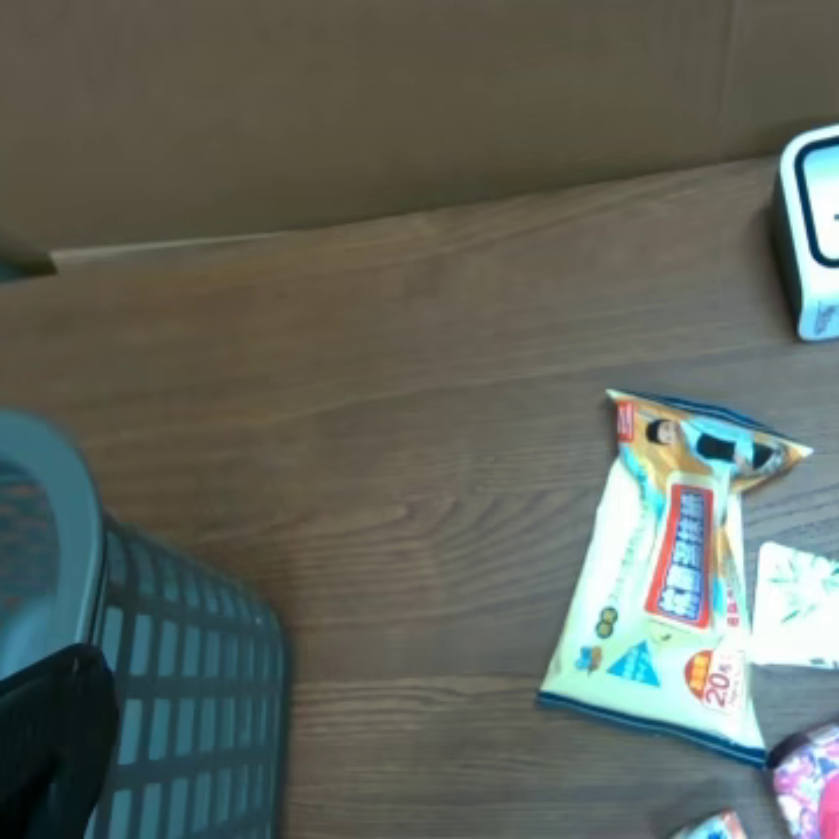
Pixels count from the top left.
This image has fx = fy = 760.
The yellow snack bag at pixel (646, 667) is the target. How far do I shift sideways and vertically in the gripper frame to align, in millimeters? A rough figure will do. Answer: 91 mm to the right, 264 mm down
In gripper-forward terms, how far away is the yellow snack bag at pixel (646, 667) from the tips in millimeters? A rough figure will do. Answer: 276 mm
